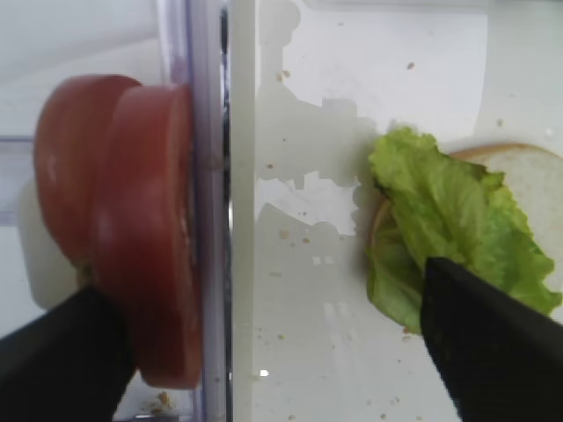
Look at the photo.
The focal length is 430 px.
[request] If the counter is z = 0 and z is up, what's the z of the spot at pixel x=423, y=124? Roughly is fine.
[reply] 0 millimetres
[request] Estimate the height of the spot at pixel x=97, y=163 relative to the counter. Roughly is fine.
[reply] 63 millimetres
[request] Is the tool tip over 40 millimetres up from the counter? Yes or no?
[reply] yes
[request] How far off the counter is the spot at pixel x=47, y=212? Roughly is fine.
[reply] 69 millimetres
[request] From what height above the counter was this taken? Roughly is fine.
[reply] 160 millimetres
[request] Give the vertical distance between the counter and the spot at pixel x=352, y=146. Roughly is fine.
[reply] 0 millimetres
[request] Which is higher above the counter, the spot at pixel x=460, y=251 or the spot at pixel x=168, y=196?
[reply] the spot at pixel x=168, y=196
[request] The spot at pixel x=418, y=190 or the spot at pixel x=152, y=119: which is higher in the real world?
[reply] the spot at pixel x=152, y=119
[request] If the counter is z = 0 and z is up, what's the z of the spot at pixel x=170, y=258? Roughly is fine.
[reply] 75 millimetres
